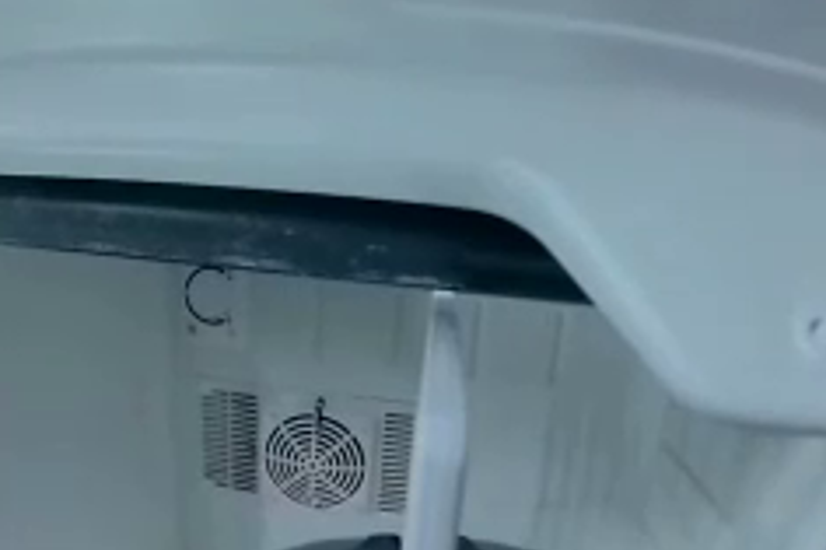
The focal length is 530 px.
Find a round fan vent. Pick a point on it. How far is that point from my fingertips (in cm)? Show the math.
Where the fingertips would meet: pixel (380, 540), depth ≈ 10.7 cm
Round fan vent: pixel (316, 450), depth ≈ 39.3 cm
Forward = object depth − fingertip depth = 39.3 − 10.7 = 28.6 cm
Right of the fingertips ≈ -6.7 cm
Down from the fingertips ≈ 6.9 cm
Straight-line distance = √(forward² + right² + down²) = √(28.6² + (-6.7)² + 6.9²) = 30.2 cm
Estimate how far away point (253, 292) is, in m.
0.378
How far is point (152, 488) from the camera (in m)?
0.378
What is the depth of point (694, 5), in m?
0.070
